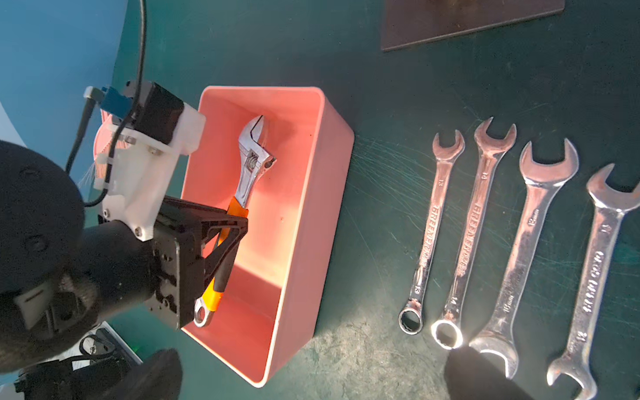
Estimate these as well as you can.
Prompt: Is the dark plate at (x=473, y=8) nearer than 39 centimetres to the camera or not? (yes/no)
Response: yes

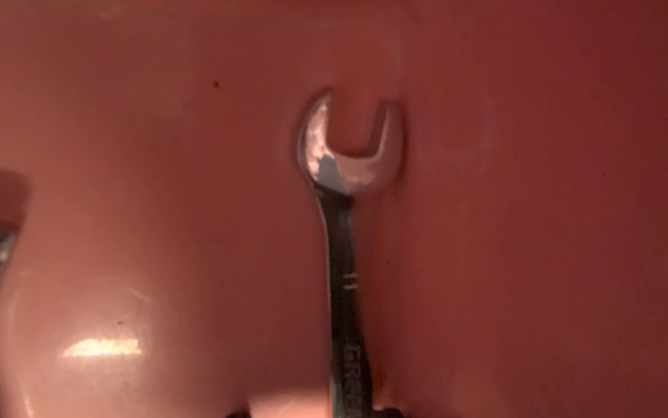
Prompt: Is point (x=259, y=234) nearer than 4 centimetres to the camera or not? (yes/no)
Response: no

